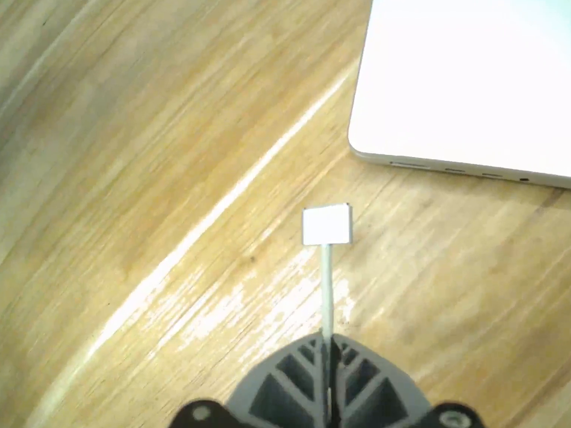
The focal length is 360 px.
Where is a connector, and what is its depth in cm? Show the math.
Pixel: (326, 225)
Endpoints: (326, 205), (327, 244)
Size in pixels = sqrt((327 - 326)**2 + (244 - 205)**2) = 39 px
Real size ~ 1.3 cm
Depth = focal length * real size / size in pixels = 360 * 1.3 / 39 = 12.0 cm
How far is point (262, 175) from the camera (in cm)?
17.4
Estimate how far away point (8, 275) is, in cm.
19.9
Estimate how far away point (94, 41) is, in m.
0.215
